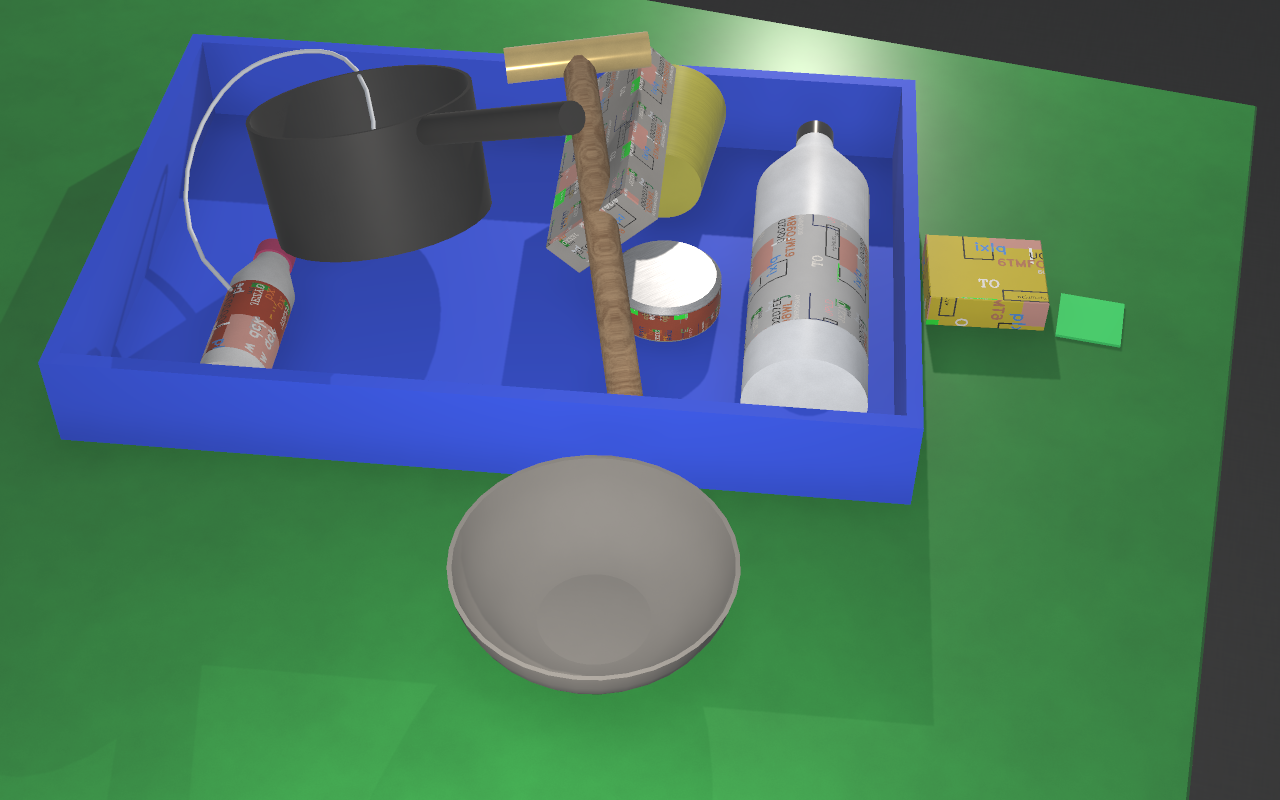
> The bottle near (809, 281) is less than 3m from camera, true?
(A) Yes
(B) No
A
> How far do you reckon the tile near (1090, 320) is from the bottle near (809, 281)?
(A) 0.25m
(B) 0.17m
A
> Next: pixel (926, 708) or the tile near (1090, 320), which is closer to the camera?
(A) the tile near (1090, 320)
(B) pixel (926, 708)
B
